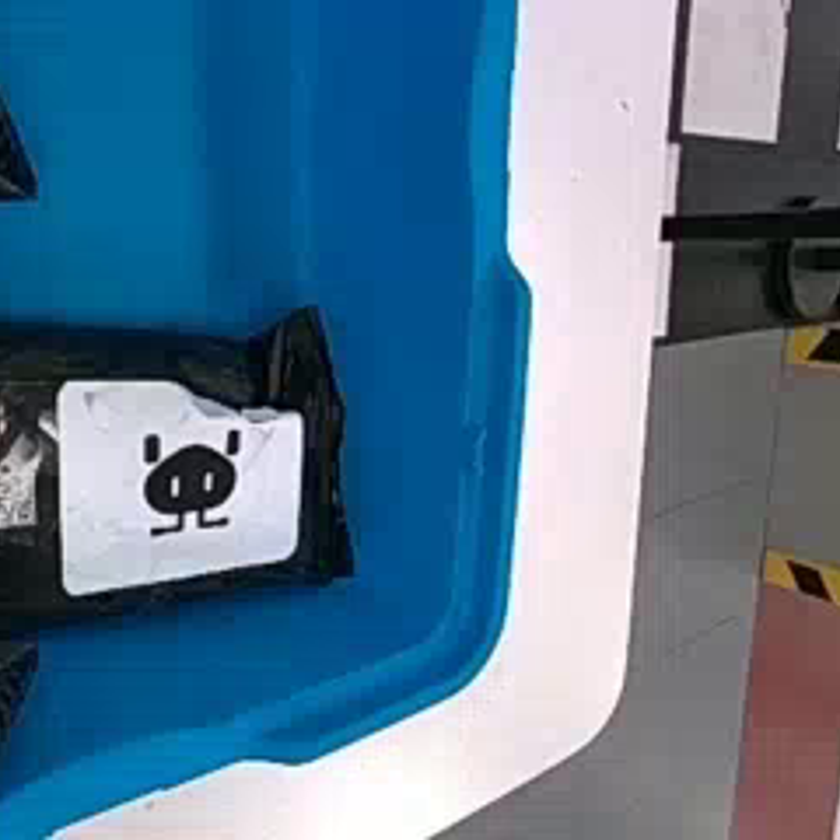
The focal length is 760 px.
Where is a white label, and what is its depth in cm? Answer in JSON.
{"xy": [176, 467], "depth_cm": 19.6}
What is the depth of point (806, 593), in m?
2.043
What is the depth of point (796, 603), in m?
2.192
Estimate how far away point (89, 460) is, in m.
0.184
